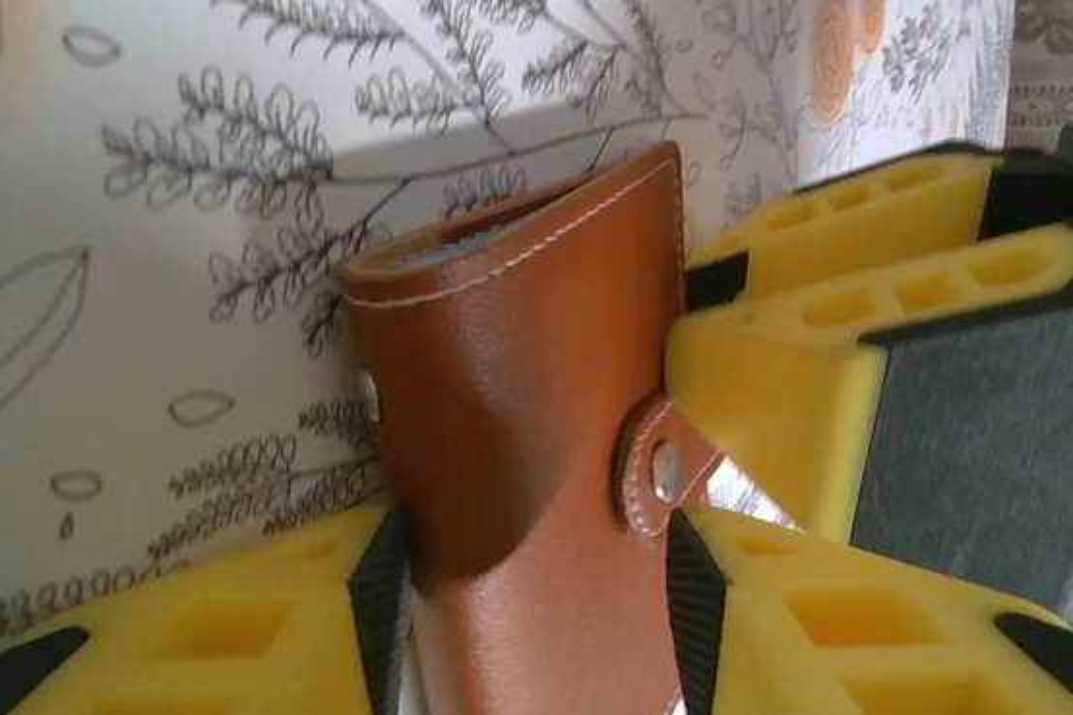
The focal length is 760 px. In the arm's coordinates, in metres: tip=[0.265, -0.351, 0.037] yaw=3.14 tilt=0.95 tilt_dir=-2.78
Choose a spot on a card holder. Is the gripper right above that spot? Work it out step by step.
Card holder: at (520, 363)
Spot straight below the gripper: (515, 531)
Gap right in the picture: about 0.001 m
Gap up in the picture: about 0.022 m
Picture right, in the arm's axes = (cos(yaw), sin(yaw)) = (cos(3.14), sin(3.14)) = (-1.000, 0.002)
Picture up, in the arm's axes = (-sin(yaw), cos(yaw)) = (-0.002, -1.000)
Move = gap right * picture right + gap up * picture up = 0.001 * (-1.000, 0.002) + 0.022 * (-0.002, -1.000) = (-0.001, -0.022) m
Goal = tip + move = (0.265, -0.351) + (-0.001, -0.022) = (0.264, -0.373) m
Distance to move = sqrt((-0.001)^2 + (-0.022)^2) = 0.022 m
Lined up (within 0.02 m)? 0.022 >= 0.02, so no
